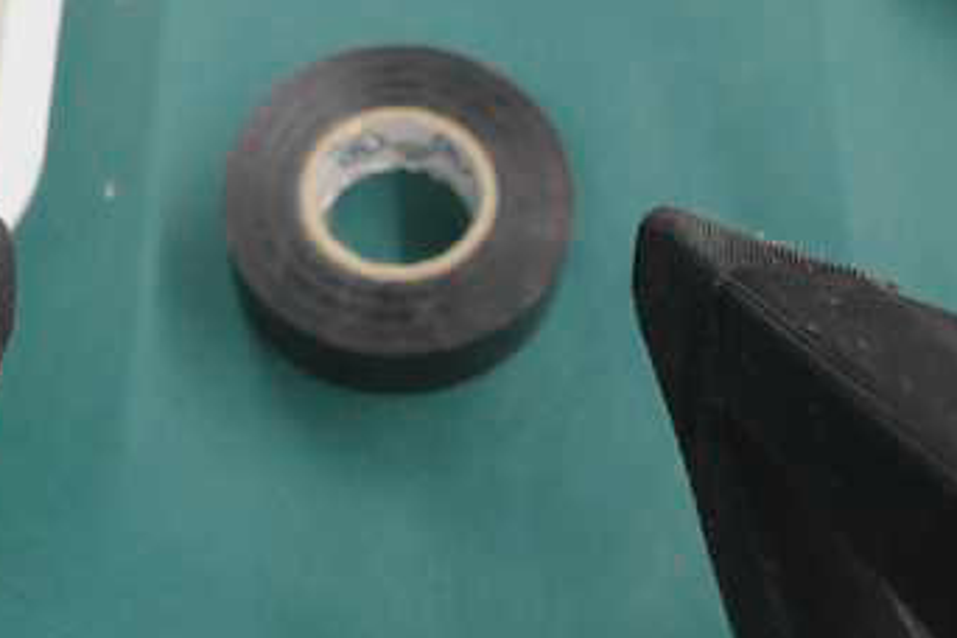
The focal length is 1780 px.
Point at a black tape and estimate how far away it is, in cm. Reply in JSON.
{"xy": [376, 334], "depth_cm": 32.1}
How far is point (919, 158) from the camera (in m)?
0.357
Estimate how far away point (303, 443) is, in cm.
33.1
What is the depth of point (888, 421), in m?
0.108
